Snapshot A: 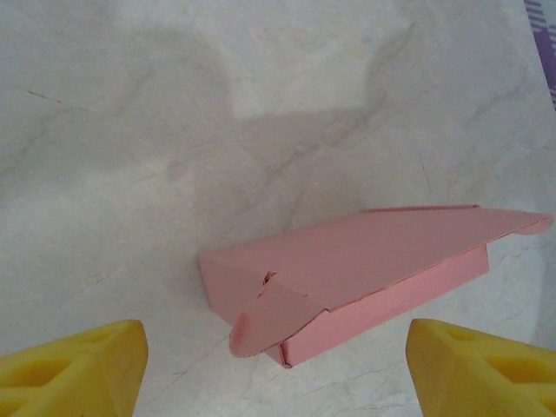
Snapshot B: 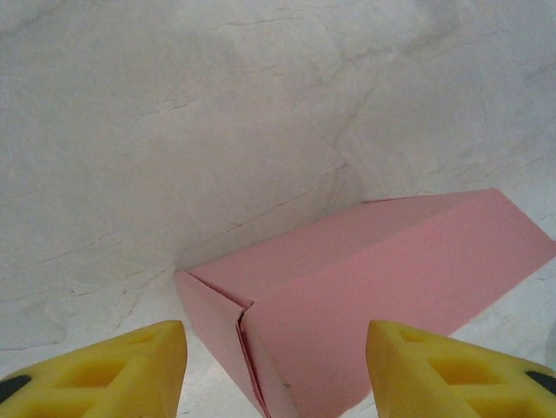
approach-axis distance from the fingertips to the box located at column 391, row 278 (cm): 3.4
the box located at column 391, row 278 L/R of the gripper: right
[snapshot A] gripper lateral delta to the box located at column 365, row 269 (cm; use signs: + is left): -3.8
